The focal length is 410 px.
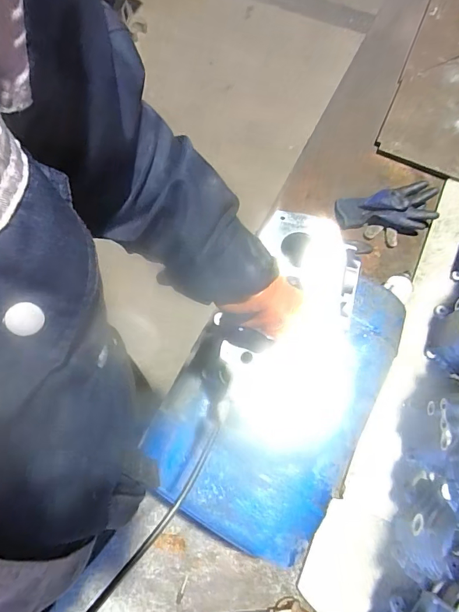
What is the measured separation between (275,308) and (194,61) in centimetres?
169.9

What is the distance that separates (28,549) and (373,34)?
1484mm

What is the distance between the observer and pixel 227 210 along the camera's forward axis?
358 millimetres

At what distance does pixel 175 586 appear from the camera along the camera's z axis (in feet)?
2.373

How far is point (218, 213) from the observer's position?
0.354 m

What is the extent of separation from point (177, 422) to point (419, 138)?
88.0cm

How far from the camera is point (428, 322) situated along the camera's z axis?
86.5 centimetres

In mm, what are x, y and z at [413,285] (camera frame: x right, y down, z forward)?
(397, -45, 888)

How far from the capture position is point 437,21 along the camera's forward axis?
1.091m

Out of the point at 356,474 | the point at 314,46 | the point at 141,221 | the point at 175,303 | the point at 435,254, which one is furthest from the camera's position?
the point at 314,46

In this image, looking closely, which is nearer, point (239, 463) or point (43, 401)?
point (43, 401)

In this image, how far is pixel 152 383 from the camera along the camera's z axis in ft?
2.486

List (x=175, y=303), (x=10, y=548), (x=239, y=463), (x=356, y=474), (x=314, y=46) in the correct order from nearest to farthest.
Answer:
(x=10, y=548)
(x=239, y=463)
(x=175, y=303)
(x=356, y=474)
(x=314, y=46)

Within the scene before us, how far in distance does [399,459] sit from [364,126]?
2.553 ft

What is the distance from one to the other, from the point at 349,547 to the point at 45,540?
0.715 metres

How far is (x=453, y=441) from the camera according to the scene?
2.117 ft

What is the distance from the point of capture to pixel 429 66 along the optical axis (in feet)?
3.486

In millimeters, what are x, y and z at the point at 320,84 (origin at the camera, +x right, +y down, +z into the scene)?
(362, -883, 1643)

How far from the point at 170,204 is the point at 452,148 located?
0.933 metres

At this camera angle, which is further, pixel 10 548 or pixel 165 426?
pixel 165 426

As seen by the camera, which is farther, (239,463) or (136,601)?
(136,601)

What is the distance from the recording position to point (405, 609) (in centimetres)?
67.8

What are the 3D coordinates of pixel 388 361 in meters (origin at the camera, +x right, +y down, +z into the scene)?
(0.247, 0.085, 0.637)
